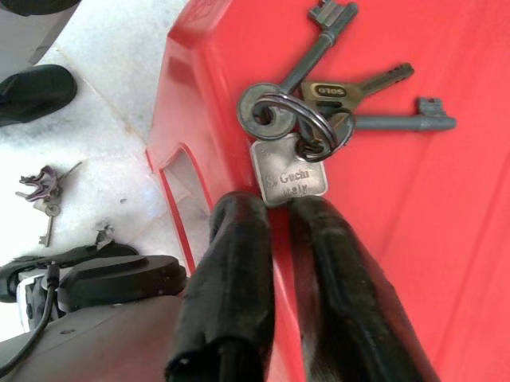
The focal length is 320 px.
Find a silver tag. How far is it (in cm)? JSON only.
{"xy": [285, 177], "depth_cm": 10.4}
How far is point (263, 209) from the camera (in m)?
0.08
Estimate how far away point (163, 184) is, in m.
0.43
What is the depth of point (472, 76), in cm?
14.7
